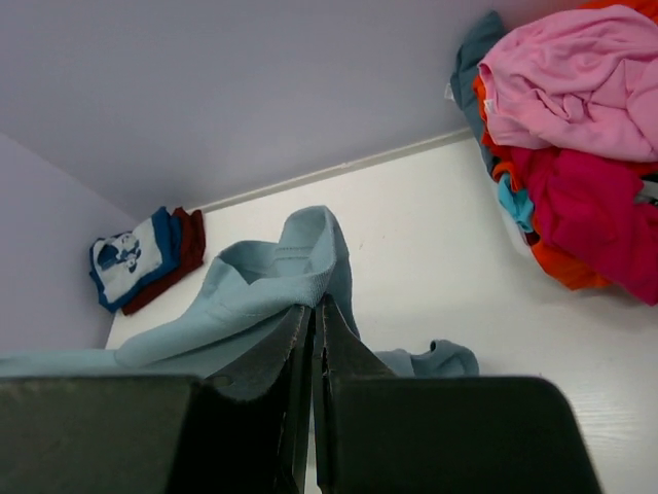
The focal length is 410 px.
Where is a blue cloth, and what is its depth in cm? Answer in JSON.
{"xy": [517, 203], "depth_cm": 55.3}
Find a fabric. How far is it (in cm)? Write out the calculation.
Location: (136, 257)
Edges: (95, 283), (179, 223)
Size in the image = √((179 - 95)² + (283 - 223)²) = 103 px
True size ≈ 24.0 cm
Distance = focal length × true size / size in the image = 410 × 24.0 / 103 = 95.5 cm
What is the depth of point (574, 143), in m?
0.459
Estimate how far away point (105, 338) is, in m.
0.973
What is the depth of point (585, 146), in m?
0.456
